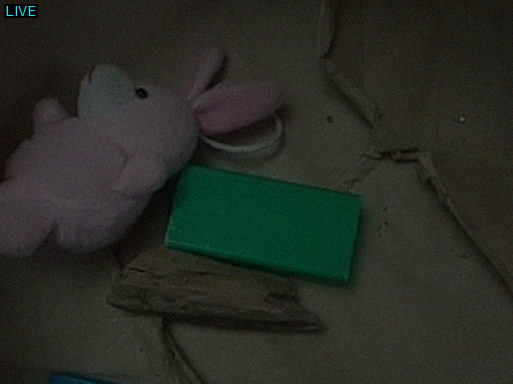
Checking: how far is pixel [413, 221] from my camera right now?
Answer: approx. 22.3 centimetres
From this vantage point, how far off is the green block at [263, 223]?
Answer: approx. 20.9 centimetres
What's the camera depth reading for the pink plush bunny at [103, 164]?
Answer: approx. 18.9 centimetres
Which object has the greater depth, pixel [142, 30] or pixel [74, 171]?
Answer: pixel [142, 30]
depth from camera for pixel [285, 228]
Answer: approx. 20.8 centimetres
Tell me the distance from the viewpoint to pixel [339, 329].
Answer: approx. 21.3 centimetres
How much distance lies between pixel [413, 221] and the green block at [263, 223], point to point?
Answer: approx. 5.6 centimetres
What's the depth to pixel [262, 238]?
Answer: approx. 20.8 centimetres
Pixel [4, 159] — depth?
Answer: approx. 22.0 centimetres
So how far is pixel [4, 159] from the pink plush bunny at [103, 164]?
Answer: approx. 5.5 centimetres
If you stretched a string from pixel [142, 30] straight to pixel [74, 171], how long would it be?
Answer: approx. 7.4 centimetres
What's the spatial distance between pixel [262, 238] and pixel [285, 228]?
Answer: approx. 0.9 centimetres
